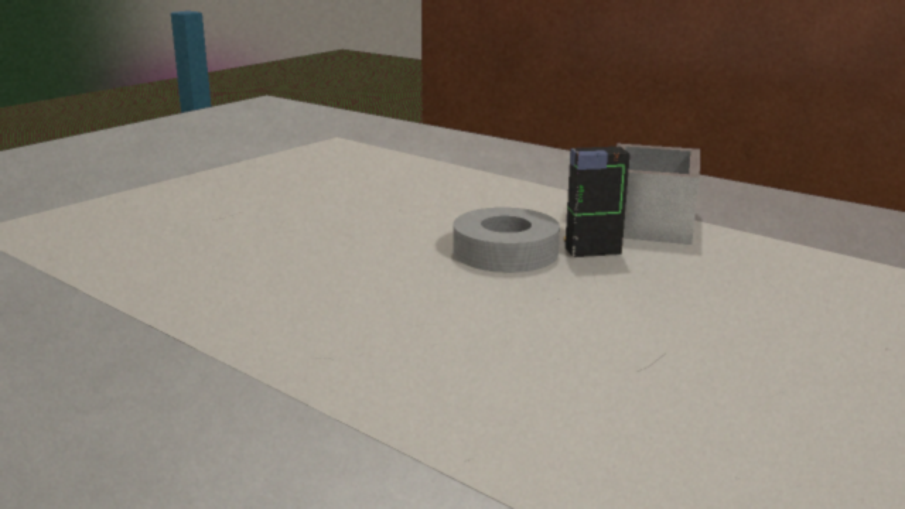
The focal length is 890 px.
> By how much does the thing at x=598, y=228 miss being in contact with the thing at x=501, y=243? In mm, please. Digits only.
5
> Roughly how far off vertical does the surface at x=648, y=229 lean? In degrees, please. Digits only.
0
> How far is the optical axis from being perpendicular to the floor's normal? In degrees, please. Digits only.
22
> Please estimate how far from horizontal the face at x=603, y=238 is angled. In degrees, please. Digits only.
90
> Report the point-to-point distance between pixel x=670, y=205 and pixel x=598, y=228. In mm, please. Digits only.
57
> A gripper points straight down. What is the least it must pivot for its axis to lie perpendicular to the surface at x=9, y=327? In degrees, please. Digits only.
0
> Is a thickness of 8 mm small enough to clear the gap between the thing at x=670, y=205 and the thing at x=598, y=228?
Yes
